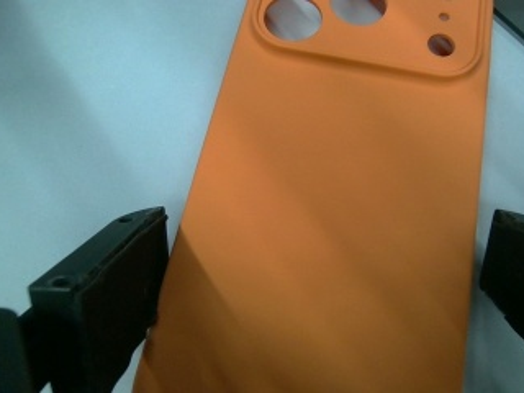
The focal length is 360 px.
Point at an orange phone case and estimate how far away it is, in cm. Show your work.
Position in the image: (315, 300)
Endpoints: (192, 186), (475, 209)
Span in pixels = √((475 - 192)² + (209 - 186)²) = 284 px
Physical span ≈ 7.2 cm
Depth = focal length · physical span / span in pixels = 360 · 7.2 / 284 = 9.1 cm
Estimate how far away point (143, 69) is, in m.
0.116
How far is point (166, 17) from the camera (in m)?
0.121
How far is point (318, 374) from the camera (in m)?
0.080
